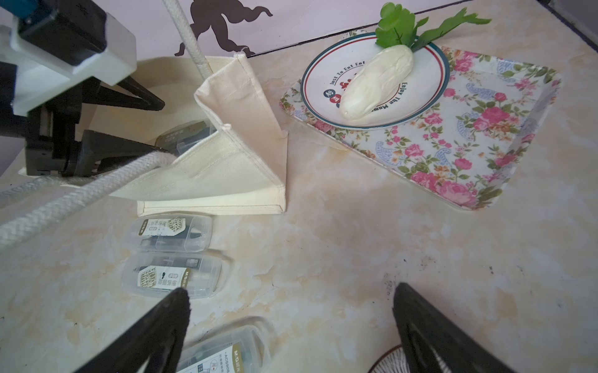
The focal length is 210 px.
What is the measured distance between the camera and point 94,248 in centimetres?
31.4

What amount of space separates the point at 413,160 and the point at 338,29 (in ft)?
1.15

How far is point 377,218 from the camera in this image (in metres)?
0.23

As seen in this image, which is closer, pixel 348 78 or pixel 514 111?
pixel 514 111

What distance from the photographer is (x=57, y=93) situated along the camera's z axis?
0.15 metres

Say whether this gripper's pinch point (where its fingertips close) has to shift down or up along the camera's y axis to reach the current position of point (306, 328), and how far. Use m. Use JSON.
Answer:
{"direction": "down", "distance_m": 0.084}

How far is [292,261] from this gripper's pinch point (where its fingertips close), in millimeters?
146

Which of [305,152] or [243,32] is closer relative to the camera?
[305,152]

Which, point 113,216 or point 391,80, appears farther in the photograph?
point 113,216

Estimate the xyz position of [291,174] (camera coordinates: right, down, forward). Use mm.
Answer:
(0, -6, 291)

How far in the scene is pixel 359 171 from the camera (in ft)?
0.88

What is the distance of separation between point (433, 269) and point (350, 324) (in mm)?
94

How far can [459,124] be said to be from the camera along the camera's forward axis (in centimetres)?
26.0

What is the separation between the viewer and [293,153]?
0.31 meters

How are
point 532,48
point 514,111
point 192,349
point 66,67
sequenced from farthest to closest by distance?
point 532,48
point 514,111
point 192,349
point 66,67

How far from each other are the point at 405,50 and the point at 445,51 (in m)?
0.08

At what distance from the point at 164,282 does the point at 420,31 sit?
0.53 m

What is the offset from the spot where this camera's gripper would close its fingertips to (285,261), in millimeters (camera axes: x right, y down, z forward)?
(-8, 36, 143)

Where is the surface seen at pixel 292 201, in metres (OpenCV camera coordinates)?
(0.002, 0.026, 0.271)

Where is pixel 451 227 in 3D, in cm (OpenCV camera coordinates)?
(16.4, 4.6, 21.3)

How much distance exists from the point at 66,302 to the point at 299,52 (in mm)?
529

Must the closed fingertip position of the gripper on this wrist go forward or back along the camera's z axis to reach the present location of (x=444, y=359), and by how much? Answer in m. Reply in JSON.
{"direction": "back", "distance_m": 0.030}

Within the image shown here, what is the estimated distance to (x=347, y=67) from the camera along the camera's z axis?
35.3 cm

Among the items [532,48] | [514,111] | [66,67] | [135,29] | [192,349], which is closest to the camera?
[66,67]

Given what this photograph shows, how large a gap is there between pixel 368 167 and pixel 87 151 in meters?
0.28

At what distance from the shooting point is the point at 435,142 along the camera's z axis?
0.26 meters

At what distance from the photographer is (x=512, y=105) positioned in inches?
10.09
